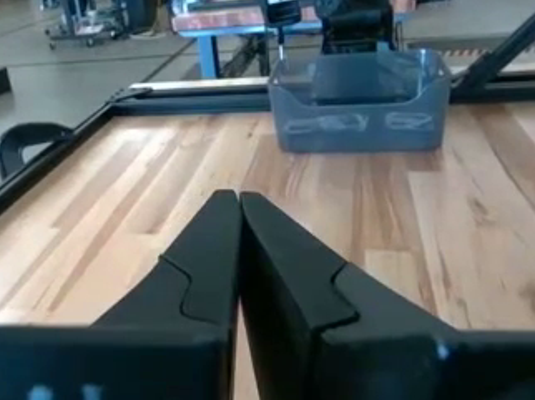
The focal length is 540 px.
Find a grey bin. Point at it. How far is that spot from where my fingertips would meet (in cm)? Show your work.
Where the fingertips would meet: pixel (246, 221), depth ≈ 11.0 cm
Grey bin: pixel (334, 83), depth ≈ 72.0 cm
Ahead = object depth - fingertip depth = 72.0 - 11.0 = 61.0 cm
Right of the fingertips ≈ 17.5 cm
Down from the fingertips ≈ -7.8 cm
Distance = √(ahead² + right² + down²) = √(61.0² + 17.5² + (-7.8)²) = 63.9 cm
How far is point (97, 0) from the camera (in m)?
5.234
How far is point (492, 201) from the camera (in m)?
0.464
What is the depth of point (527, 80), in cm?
69.8
